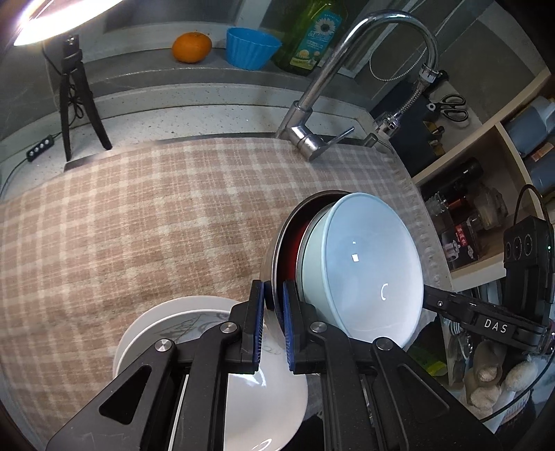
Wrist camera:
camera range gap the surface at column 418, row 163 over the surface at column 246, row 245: 22.3 centimeters.
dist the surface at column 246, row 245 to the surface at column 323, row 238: 16.2 centimeters.
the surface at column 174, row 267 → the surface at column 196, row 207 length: 7.8 centimeters.
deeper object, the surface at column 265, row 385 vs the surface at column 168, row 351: The surface at column 265, row 385.
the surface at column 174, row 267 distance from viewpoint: 21.2 centimeters.
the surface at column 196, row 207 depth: 24.7 centimeters.
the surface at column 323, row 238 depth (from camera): 10.4 centimeters.
